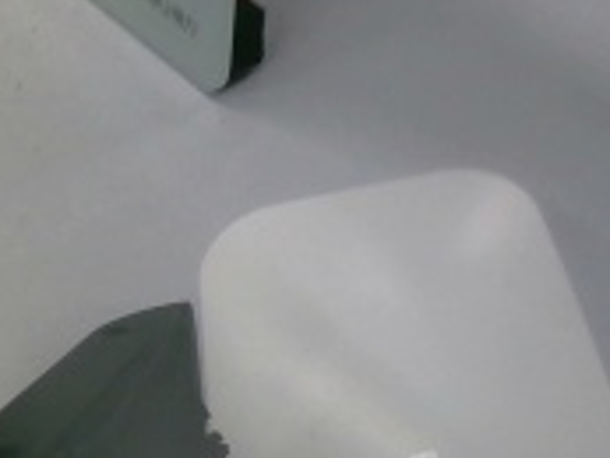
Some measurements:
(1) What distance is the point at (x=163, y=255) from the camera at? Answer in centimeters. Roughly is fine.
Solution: 17 centimeters.
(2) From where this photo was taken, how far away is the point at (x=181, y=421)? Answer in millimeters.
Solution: 93 millimeters.
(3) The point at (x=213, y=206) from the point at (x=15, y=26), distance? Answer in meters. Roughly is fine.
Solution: 0.08 meters.
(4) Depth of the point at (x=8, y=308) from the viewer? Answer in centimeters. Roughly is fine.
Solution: 17 centimeters.
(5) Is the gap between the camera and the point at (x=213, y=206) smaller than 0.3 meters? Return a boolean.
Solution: True
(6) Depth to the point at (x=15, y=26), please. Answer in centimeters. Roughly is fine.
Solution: 21 centimeters.
